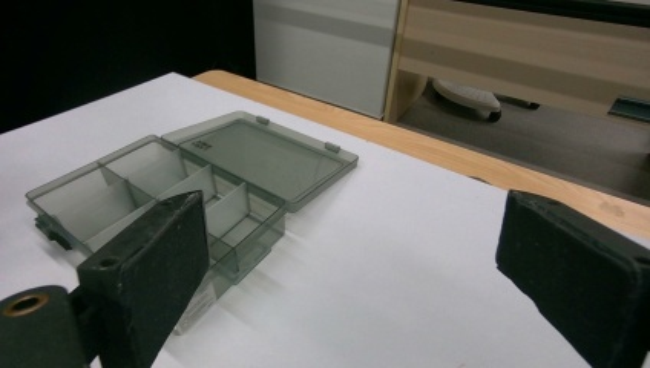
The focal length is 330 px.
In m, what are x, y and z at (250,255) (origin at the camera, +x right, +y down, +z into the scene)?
(-0.060, 0.058, 0.272)

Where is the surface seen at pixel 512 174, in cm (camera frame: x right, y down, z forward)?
(24.7, -1.3, 43.4)

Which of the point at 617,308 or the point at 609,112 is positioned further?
the point at 609,112

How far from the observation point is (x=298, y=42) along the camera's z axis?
158.0cm

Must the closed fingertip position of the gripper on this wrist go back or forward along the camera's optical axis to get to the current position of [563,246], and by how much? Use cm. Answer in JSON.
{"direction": "back", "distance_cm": 4.1}

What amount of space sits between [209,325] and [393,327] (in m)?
0.138

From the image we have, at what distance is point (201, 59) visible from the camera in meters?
1.180

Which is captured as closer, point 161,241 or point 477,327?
point 161,241

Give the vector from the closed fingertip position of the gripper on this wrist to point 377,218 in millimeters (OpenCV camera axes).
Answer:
(45, 29, 227)

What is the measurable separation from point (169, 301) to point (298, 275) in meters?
0.220

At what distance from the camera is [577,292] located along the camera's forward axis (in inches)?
2.69

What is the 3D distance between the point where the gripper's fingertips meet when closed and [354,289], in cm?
18.2

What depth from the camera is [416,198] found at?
0.364 metres

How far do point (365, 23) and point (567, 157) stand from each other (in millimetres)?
1090

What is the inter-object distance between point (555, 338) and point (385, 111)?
136.9cm

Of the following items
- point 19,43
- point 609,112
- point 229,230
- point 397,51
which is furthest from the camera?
point 397,51

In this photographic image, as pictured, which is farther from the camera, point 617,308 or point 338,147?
point 338,147

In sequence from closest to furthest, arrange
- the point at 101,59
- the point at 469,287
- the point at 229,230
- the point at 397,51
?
the point at 469,287
the point at 229,230
the point at 101,59
the point at 397,51

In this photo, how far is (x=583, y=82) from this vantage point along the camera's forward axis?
1097 millimetres

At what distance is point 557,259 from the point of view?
73mm

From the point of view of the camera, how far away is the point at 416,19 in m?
1.276

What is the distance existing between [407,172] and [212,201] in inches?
8.80

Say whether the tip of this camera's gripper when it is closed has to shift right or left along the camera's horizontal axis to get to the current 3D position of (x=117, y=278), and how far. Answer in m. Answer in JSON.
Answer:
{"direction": "left", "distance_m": 0.044}

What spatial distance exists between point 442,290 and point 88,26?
40.13 inches

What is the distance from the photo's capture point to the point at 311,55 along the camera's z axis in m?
1.580

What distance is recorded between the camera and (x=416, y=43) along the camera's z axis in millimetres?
1330

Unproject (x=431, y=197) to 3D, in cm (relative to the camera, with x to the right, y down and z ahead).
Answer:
(11.8, 1.5, 36.6)
